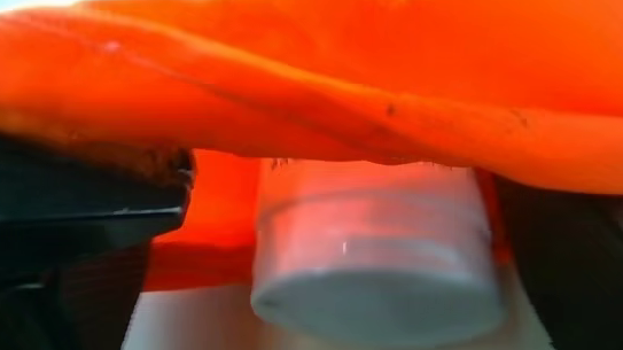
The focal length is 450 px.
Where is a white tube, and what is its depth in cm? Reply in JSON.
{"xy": [373, 253], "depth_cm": 7.3}
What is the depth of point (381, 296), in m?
0.078
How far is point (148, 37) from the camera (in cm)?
5.3
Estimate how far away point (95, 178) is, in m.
0.054
